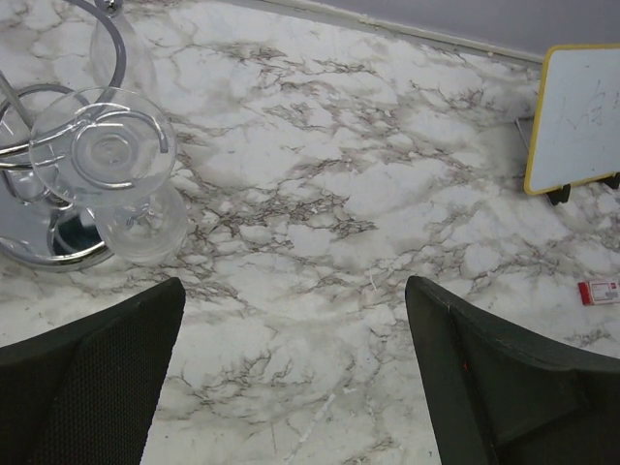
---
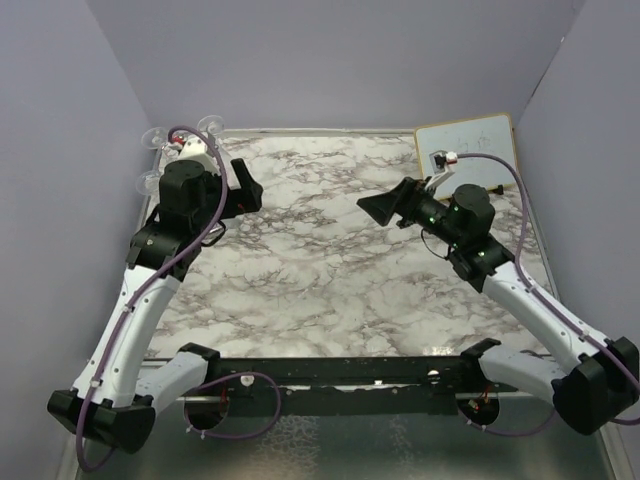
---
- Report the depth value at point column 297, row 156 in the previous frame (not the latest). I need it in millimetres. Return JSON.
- {"value_mm": 501}
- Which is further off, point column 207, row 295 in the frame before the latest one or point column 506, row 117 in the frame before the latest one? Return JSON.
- {"value": "point column 506, row 117 in the frame before the latest one"}
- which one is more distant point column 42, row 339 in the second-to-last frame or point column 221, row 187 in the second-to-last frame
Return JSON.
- {"value": "point column 221, row 187 in the second-to-last frame"}
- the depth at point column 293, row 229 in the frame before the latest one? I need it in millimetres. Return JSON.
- {"value_mm": 472}
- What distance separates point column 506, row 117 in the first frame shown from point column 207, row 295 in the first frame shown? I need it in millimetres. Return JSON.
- {"value_mm": 577}
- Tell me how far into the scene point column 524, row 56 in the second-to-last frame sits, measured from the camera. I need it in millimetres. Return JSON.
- {"value_mm": 718}
